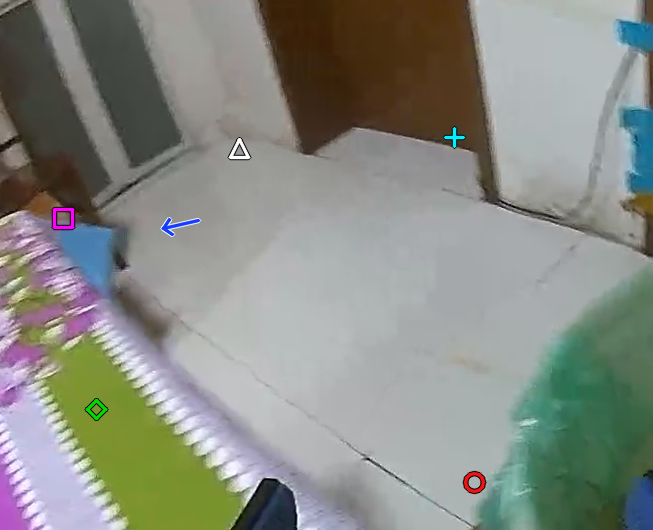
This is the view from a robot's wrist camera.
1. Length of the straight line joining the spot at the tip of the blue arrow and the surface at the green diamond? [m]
2.01 metres.
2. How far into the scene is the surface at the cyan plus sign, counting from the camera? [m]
1.97 metres.
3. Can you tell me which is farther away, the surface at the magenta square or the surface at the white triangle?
The surface at the white triangle.
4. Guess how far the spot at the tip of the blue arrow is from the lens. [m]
2.19 metres.
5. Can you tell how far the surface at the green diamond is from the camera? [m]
0.25 metres.
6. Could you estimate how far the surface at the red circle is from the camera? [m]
1.00 metres.
